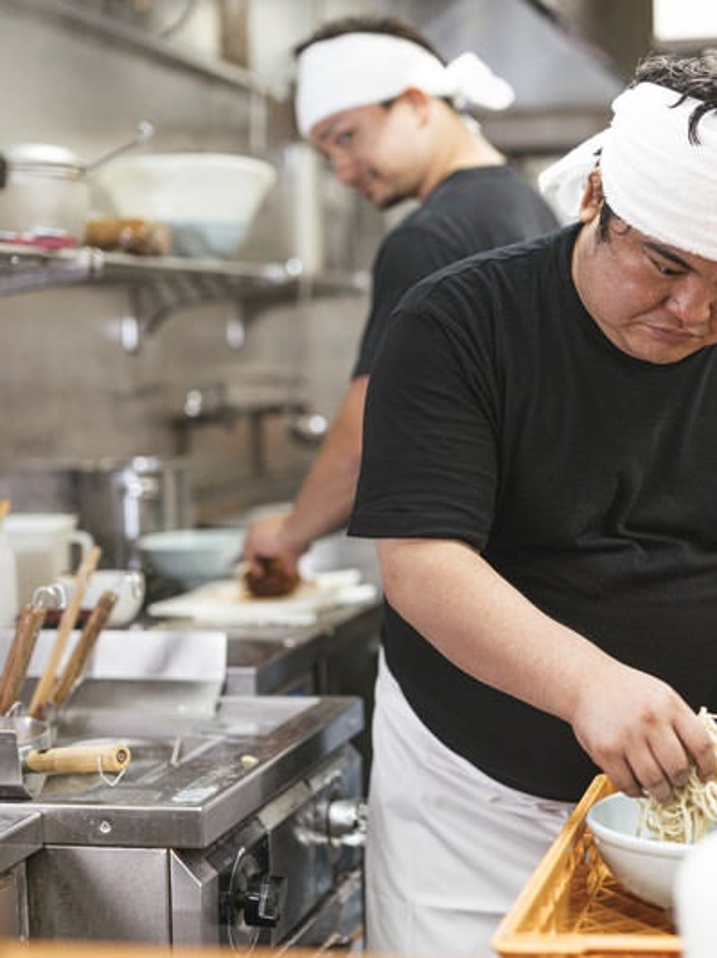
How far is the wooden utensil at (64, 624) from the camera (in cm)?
239.6
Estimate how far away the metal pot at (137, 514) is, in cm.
340.2
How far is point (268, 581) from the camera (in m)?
3.311
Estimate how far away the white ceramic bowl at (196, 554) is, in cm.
346.9
